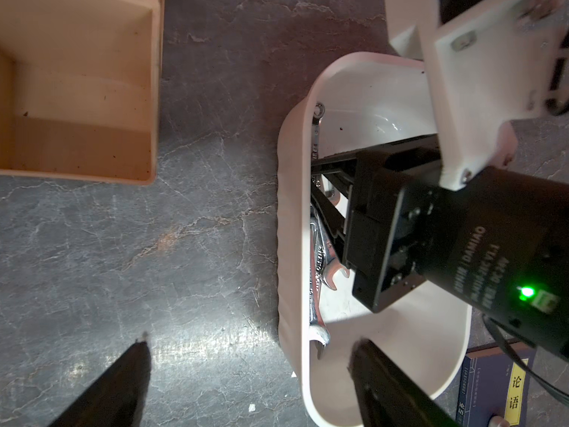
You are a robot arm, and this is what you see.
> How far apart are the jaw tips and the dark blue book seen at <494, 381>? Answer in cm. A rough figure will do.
43 cm.
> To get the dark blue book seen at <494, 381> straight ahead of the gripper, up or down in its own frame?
Down.
